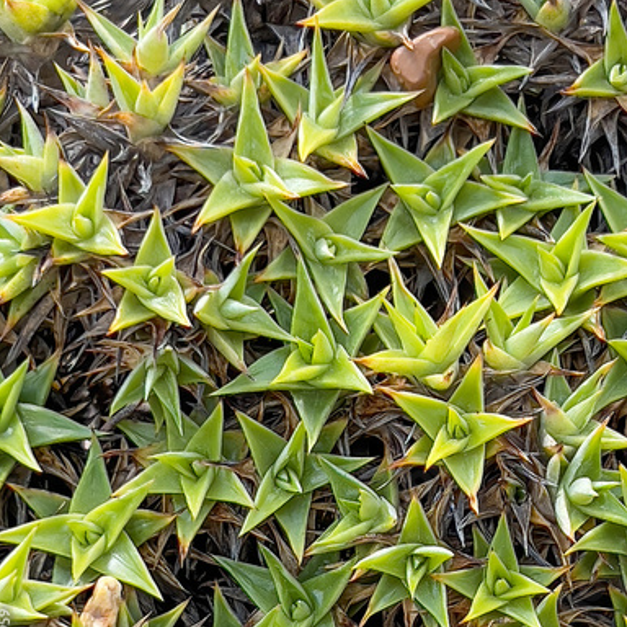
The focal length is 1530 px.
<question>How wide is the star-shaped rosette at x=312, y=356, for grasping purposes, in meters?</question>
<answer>Around 0.031 m, I'd say.</answer>
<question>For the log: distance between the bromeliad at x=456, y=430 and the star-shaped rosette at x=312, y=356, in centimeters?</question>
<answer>It's about 3.7 cm.</answer>
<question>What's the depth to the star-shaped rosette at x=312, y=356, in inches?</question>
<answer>The star-shaped rosette at x=312, y=356 sits about 13.9 in away.</answer>
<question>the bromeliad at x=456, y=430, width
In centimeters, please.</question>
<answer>Approximately 3.1 cm.</answer>
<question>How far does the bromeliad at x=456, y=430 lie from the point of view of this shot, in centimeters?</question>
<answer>It's about 34.6 cm away.</answer>
